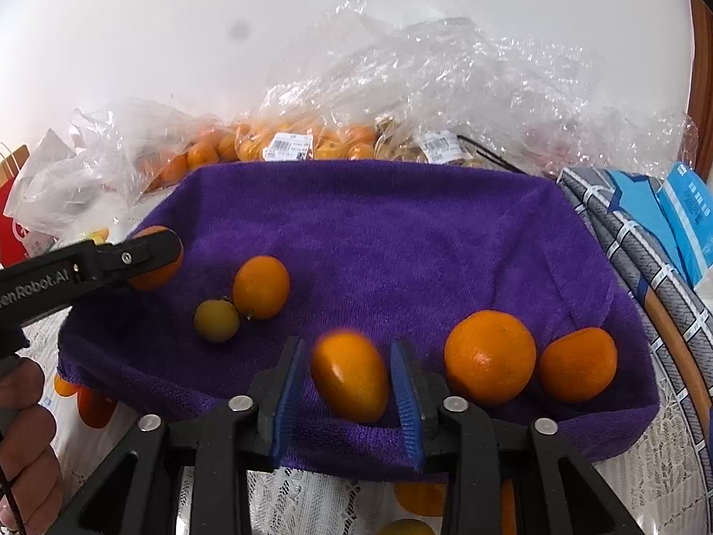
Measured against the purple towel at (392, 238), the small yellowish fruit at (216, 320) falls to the left in the image.
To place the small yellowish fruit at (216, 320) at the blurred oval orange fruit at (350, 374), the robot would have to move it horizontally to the right in the image.
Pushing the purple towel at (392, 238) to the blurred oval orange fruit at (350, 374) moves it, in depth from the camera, closer
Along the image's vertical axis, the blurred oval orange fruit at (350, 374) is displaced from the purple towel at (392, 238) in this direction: down.
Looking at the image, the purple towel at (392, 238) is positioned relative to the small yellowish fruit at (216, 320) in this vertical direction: up.
